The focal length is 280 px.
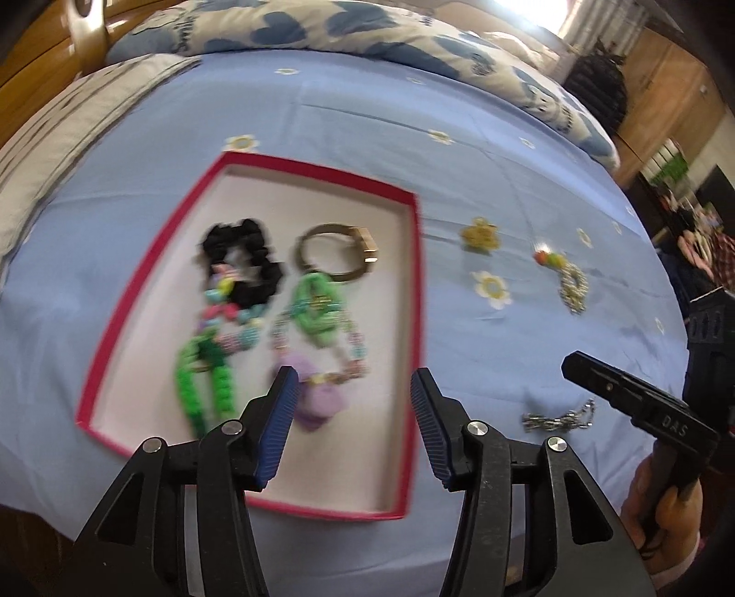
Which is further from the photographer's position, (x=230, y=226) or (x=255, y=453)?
(x=230, y=226)

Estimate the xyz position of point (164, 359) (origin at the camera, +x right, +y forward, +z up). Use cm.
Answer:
(-13.2, 16.3, -4.0)

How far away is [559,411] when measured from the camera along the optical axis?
0.697ft

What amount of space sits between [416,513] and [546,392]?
17.1cm

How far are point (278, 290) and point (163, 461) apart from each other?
150 mm

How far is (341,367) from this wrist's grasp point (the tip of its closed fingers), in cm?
6.5

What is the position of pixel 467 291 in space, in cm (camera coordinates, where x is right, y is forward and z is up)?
(10.8, 25.9, 1.0)

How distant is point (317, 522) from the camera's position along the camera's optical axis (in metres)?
0.14

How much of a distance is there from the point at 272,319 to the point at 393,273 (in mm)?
112

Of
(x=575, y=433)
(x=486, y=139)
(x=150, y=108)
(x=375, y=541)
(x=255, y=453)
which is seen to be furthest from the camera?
(x=486, y=139)

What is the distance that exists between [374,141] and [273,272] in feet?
0.88

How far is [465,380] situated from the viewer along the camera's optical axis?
0.688 ft

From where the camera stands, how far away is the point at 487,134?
47.2cm

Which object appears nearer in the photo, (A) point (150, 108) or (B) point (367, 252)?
(B) point (367, 252)

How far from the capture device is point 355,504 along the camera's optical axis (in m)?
0.15

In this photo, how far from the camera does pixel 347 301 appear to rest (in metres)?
0.22

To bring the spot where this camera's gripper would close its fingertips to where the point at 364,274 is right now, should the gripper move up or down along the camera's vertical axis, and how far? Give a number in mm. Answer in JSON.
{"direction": "up", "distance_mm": 58}

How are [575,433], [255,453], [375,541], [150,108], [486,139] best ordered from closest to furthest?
[255,453] < [375,541] < [575,433] < [150,108] < [486,139]

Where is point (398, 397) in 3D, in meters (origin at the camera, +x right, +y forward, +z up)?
(0.031, 0.190, -0.067)

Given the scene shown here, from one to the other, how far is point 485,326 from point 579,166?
2.792 feet

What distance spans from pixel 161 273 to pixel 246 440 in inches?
7.26

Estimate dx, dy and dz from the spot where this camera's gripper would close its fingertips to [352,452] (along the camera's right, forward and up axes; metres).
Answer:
(-0.002, 0.035, -0.062)

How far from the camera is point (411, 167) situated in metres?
0.34

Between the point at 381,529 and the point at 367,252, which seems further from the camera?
the point at 367,252

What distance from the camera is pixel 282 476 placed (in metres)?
0.15

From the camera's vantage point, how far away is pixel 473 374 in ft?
0.70

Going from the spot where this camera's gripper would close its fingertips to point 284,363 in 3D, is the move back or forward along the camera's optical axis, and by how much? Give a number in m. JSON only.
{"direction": "forward", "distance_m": 0.051}
